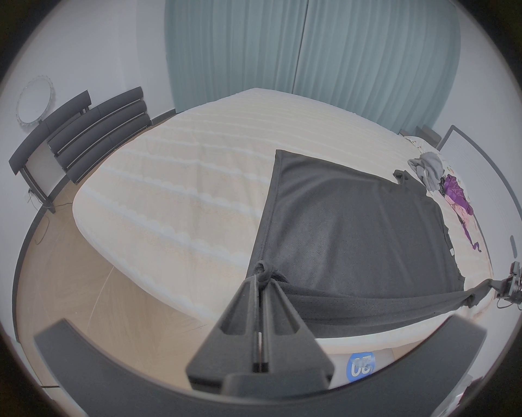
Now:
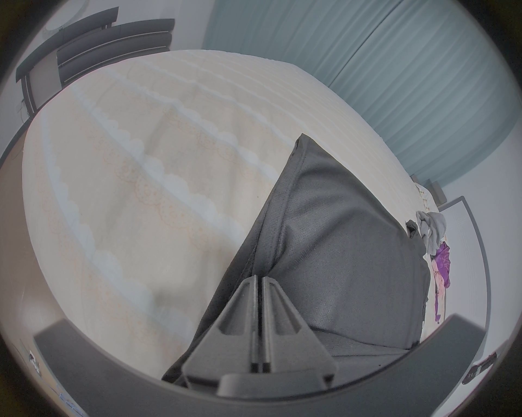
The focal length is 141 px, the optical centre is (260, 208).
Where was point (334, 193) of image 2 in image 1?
[309, 176]
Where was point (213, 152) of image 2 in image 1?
[232, 180]
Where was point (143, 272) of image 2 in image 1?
[220, 241]
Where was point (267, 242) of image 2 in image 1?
[274, 211]
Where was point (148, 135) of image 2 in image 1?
[194, 184]
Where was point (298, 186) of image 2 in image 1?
[283, 181]
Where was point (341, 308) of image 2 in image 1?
[336, 237]
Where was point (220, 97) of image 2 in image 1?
[219, 148]
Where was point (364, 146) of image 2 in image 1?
[333, 132]
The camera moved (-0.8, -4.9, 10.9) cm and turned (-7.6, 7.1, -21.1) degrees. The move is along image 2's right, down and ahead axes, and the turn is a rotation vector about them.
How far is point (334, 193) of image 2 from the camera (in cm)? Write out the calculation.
Same point in image 1: (309, 176)
Lens distortion: too large to triangulate
Depth by eye ≈ 17.5 cm
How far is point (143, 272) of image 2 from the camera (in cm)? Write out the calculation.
Same point in image 1: (220, 241)
Lens distortion: too large to triangulate
Depth by eye ≈ 7.1 cm
